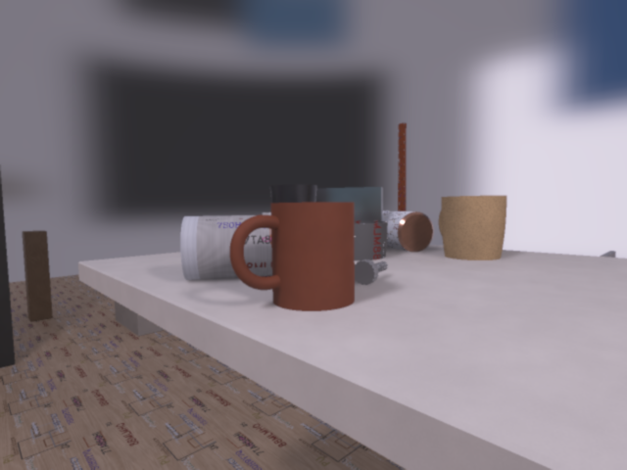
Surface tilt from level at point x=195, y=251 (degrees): 90°
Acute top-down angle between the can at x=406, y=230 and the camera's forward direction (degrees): 16°
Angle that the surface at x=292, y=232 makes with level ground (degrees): 90°
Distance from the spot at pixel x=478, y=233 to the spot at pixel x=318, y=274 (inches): 12.6 in
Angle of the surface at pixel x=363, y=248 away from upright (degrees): 4°
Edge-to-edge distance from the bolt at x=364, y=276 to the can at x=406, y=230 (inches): 8.0 in
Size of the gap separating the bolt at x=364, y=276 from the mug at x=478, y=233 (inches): 6.7 in
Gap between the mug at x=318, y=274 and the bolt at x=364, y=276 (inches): 1.6 in
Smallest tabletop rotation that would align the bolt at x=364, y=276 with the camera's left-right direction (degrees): 57°
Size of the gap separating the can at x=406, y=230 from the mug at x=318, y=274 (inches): 11.4 in
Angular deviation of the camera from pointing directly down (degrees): 86°
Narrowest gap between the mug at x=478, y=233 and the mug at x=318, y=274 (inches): 10.1 in
